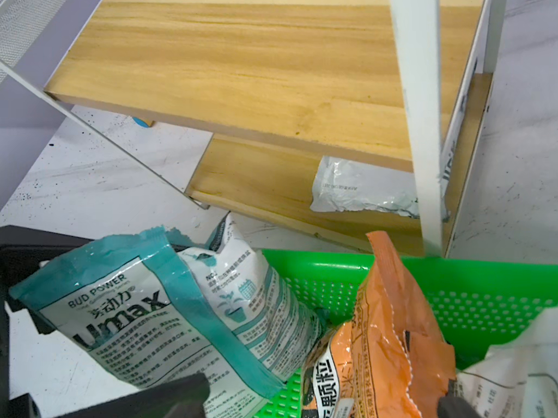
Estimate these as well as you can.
(1) Of the teal bag located at column 167, row 321 and the upright orange bag located at column 376, row 399, which has the smaller depth?
Solution: the upright orange bag
(2) Of the white fertilizer bag located at column 360, row 187 and the wooden shelf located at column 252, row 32, which has the smaller depth?
Solution: the wooden shelf
(3) Do you know how wide the teal bag located at column 167, row 321 is?
Solution: 0.095 metres
(4) In the real world, how long is the teal bag located at column 167, row 321?
Solution: 0.163 metres
